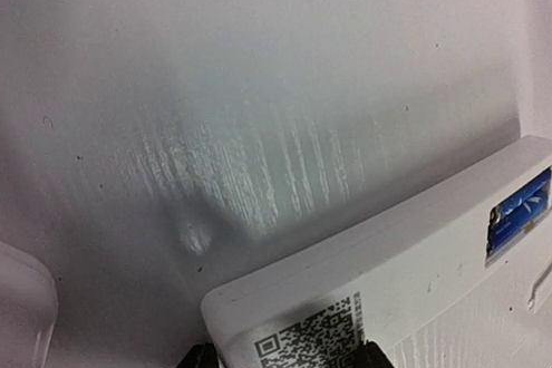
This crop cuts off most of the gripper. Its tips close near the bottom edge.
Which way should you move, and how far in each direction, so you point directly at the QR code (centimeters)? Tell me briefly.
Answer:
Go 0.7cm right and 1.3cm up.
